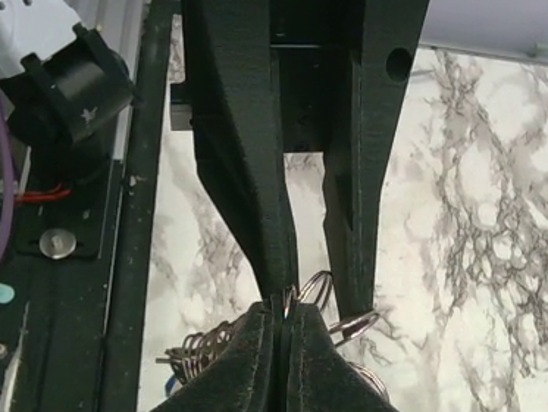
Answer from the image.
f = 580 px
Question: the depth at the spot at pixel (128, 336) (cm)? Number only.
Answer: 49.3

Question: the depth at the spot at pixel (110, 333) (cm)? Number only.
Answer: 49.3

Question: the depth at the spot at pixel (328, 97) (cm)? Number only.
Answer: 20.3

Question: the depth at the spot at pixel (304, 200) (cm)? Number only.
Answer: 58.9

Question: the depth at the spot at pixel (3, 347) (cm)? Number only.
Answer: 46.4

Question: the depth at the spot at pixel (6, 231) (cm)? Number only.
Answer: 43.2

